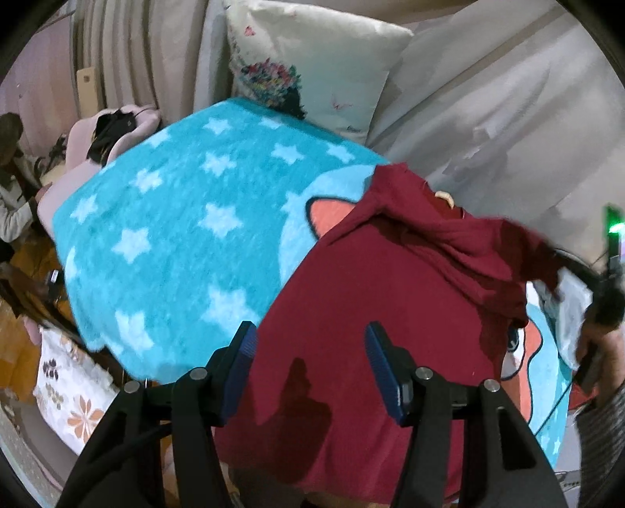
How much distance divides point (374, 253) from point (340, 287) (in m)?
0.07

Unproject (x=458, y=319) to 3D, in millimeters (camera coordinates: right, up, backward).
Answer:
(203, -78, -280)

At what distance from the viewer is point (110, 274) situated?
0.642ft

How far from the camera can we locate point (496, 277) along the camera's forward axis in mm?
279

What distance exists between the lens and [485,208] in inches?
17.21

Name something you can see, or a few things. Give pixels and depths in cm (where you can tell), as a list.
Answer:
- small cream tag [445,197]: 40.9 cm
- turquoise blanket [175,234]: 24.4 cm
- white cushion [308,66]: 29.5 cm
- floral cloth [70,395]

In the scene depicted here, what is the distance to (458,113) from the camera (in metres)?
0.33

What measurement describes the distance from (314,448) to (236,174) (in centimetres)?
33.9

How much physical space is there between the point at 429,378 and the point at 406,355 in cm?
1.7

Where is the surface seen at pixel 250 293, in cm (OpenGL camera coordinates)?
(-6.1, -3.1, -23.5)

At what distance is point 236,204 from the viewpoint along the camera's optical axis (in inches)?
11.29

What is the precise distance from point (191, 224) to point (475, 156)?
0.52 metres

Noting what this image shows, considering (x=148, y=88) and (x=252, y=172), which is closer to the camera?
(x=252, y=172)

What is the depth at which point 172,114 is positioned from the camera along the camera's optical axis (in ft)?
1.91

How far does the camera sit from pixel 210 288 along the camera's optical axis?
0.743 ft

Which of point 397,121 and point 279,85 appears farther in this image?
point 397,121

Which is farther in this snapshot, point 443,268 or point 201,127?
point 201,127

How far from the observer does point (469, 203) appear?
455 mm
